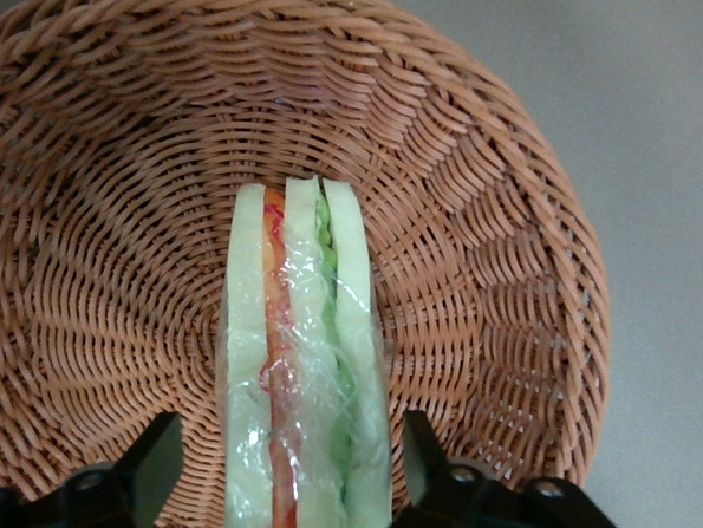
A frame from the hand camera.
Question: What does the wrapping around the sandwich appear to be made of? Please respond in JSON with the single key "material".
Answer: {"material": "clear plastic"}

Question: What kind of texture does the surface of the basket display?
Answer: The basket displays a woven texture of interlaced strands.

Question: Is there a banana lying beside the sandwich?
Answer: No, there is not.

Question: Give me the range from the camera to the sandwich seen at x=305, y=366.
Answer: 13.4 centimeters

